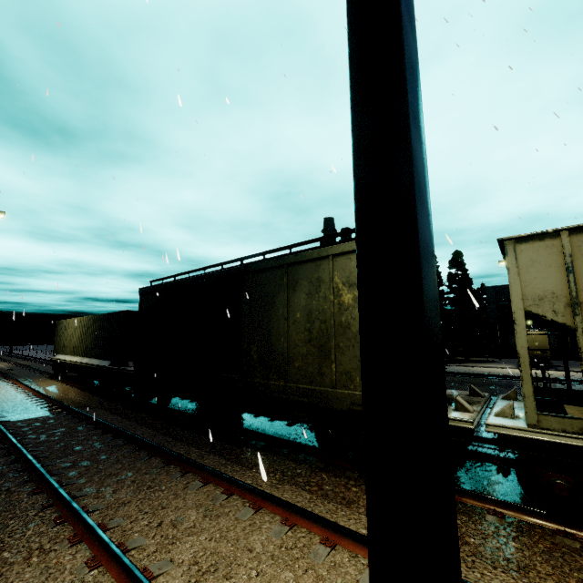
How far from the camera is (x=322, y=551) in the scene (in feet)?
12.4

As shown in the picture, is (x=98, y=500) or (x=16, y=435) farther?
(x=16, y=435)

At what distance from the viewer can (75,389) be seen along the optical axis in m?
16.1

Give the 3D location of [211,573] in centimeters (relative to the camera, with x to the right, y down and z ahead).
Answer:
(-95, 337, 349)

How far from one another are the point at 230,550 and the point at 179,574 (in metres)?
0.65

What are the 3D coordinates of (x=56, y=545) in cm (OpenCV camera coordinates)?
(-318, 343, 394)

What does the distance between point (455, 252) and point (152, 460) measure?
41.8 m

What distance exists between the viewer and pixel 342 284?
6.40 metres

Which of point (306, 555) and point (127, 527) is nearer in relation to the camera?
point (306, 555)

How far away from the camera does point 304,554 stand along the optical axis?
378 cm

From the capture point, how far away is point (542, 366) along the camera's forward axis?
23.0 feet

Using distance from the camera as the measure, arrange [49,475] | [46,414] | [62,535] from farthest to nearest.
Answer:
1. [46,414]
2. [49,475]
3. [62,535]

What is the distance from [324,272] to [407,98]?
592cm

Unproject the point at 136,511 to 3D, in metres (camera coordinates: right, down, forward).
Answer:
(-2.52, 3.58, 4.74)

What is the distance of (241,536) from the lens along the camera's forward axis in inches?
163

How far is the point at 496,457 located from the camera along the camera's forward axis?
6363 millimetres

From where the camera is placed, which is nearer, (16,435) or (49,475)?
(49,475)

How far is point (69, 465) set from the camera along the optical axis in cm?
645

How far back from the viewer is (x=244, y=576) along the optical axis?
3.44 meters

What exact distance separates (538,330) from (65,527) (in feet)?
112

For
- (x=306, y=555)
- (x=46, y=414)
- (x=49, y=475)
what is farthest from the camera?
(x=46, y=414)

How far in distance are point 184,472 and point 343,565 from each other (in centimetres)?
373

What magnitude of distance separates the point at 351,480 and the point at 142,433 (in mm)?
6445
